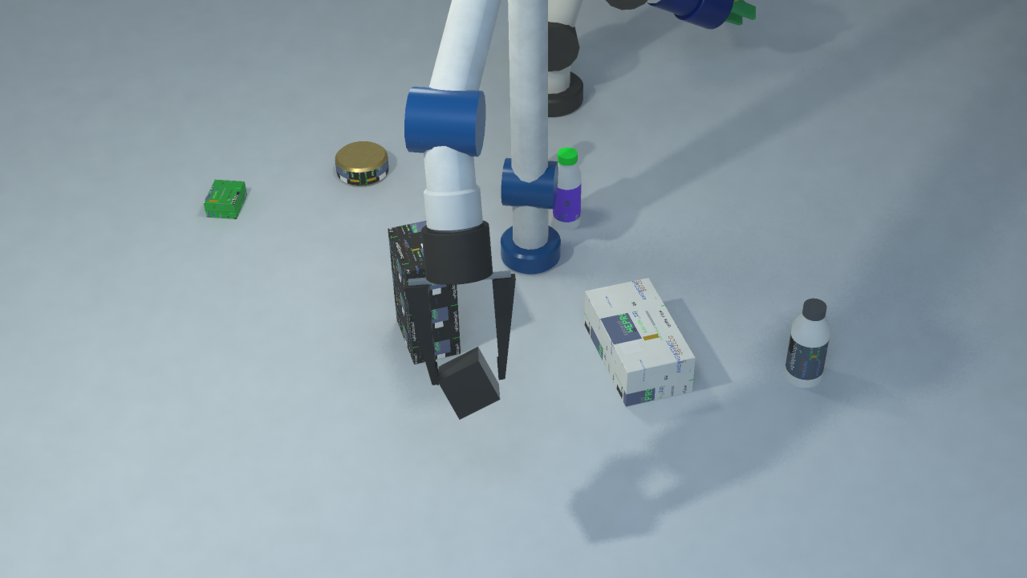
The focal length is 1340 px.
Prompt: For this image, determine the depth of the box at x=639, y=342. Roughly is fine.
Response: approx. 1.8 m

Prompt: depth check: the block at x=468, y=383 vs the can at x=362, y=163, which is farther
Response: the can

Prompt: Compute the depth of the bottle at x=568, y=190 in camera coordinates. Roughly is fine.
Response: approx. 2.0 m

